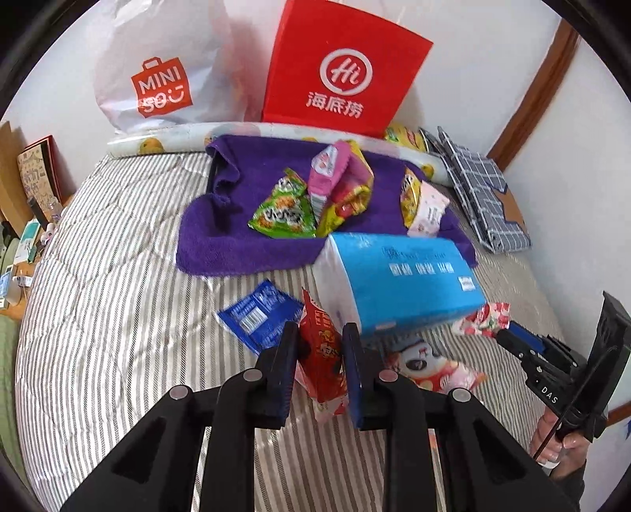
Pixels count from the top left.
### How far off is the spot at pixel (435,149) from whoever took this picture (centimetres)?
roughly 47.4 centimetres

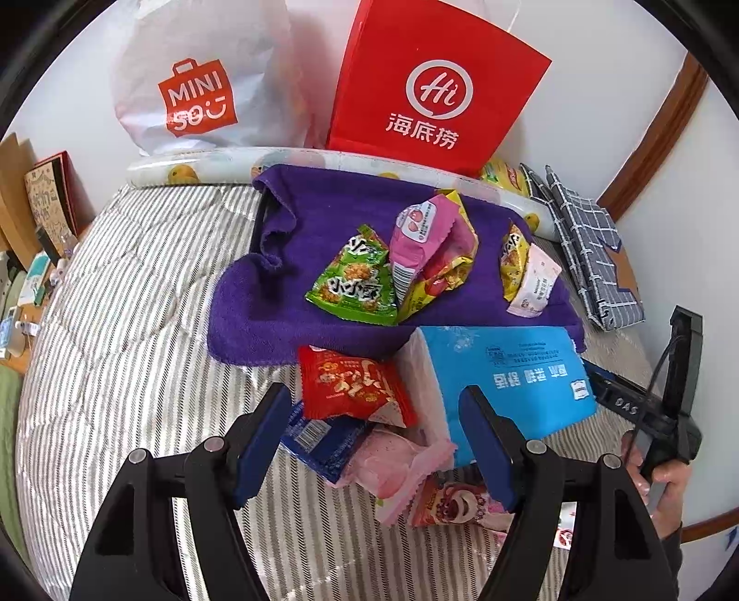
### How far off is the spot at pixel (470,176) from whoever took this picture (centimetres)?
roughly 37.2 centimetres

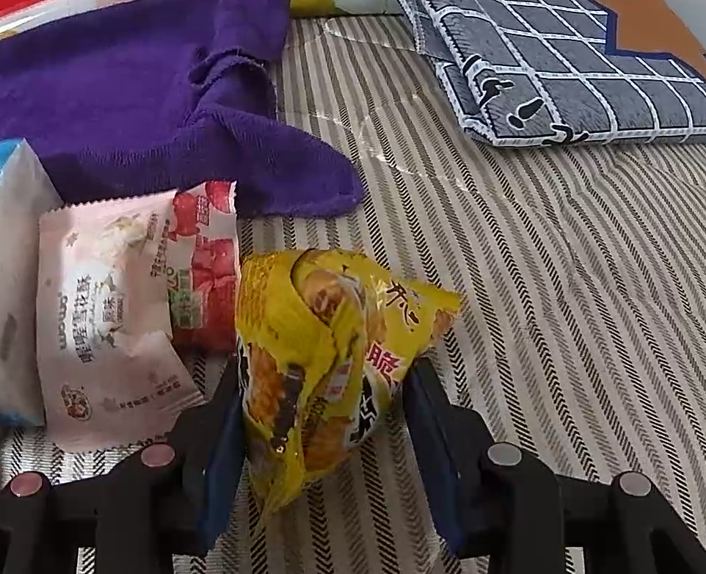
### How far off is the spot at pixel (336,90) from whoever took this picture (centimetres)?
roughly 23.4 centimetres

